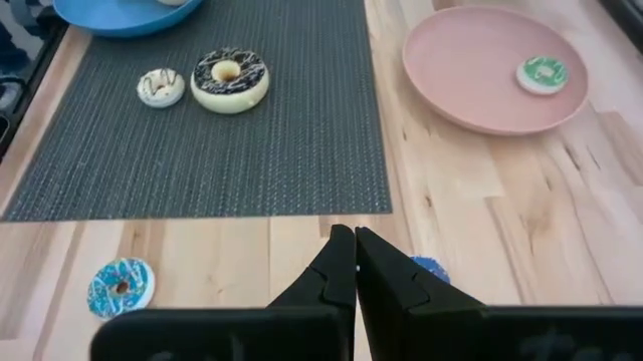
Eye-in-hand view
the chocolate-iced donut located at <231, 78> - width (cm) ... 8.0
camera depth of the blue-iced donut located at <122, 286> (cm) ... 24.9
depth of the chocolate-iced donut located at <231, 78> (cm) ... 34.8
